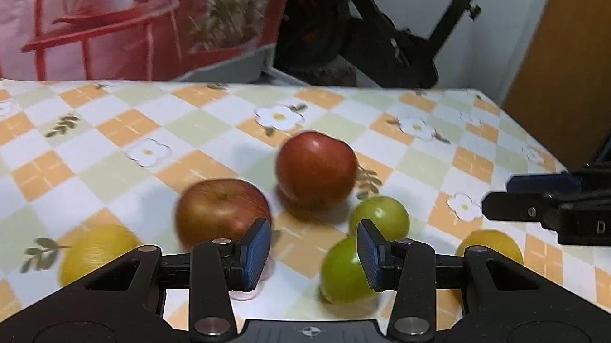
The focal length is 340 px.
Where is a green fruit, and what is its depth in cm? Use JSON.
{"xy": [387, 213], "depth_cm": 24.6}
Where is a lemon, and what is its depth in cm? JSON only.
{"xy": [103, 244], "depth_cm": 16.1}
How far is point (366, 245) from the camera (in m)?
0.123
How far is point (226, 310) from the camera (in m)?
0.067
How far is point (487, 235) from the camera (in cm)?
22.8
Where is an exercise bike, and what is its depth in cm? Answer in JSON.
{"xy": [317, 31], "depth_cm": 132.1}
